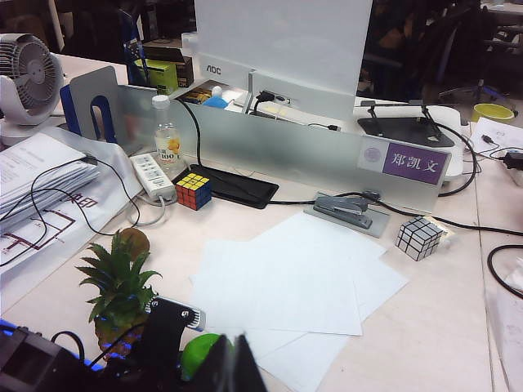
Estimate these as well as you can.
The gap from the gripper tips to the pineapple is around 404 mm.
